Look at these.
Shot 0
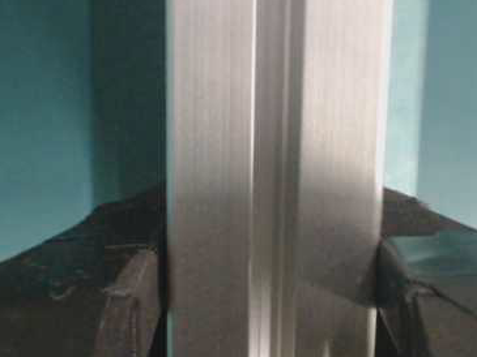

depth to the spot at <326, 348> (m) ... 0.11
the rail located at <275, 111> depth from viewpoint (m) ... 0.11
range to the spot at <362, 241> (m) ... 0.11
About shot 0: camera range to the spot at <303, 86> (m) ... 0.11
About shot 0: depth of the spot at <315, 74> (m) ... 0.11
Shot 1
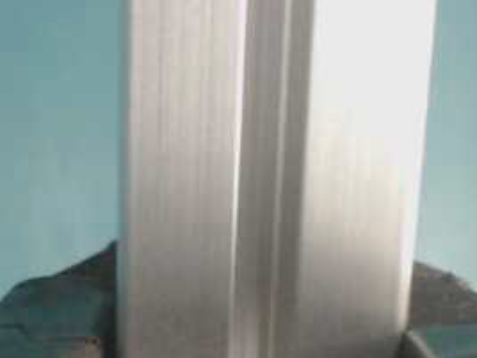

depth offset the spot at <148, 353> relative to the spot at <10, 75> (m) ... -0.24
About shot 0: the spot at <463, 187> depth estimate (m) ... 0.15
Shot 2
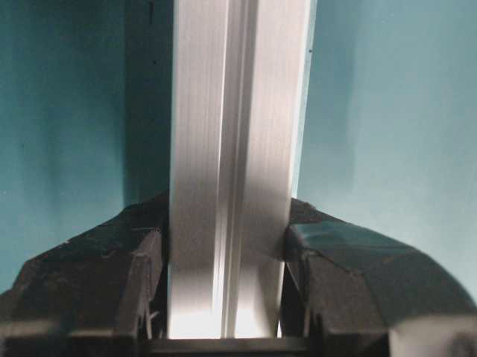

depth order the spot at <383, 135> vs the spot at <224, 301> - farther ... spot at <383, 135>
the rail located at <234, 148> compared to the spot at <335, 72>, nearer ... rail located at <234, 148>
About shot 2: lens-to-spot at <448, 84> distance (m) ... 0.15
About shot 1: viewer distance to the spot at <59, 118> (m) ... 0.35
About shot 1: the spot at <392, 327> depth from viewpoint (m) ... 0.11
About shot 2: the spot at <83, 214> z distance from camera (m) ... 0.16
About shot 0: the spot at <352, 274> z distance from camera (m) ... 0.11
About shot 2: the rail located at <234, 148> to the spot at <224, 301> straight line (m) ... 0.04
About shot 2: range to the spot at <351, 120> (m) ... 0.15
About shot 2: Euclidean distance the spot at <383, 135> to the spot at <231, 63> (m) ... 0.07
